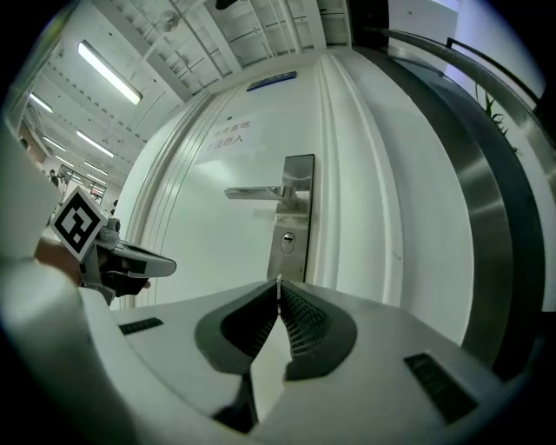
1. is the keyhole seen at column 287, row 238 nearer to camera compared to point column 254, row 169
Return a boolean.
true
2. How much more distant than point column 335, row 249 is point column 160, row 189? In millimeters, please.
334 millimetres
3. Find the depth of point column 215, row 139. In millimeters, please.
476 millimetres
4. how far away is point column 254, row 169 from the keyhole seen at column 287, row 238
In millimeters, please.
208 millimetres
5. Give me the depth of point column 162, row 206. In millimeters, please.
463 millimetres
6. Point column 183, row 187 is how far from the camera? In millimeters, please.
439 millimetres
7. Tell me the distance from the viewpoint to point column 165, row 215. In millimeters, please.
430 millimetres
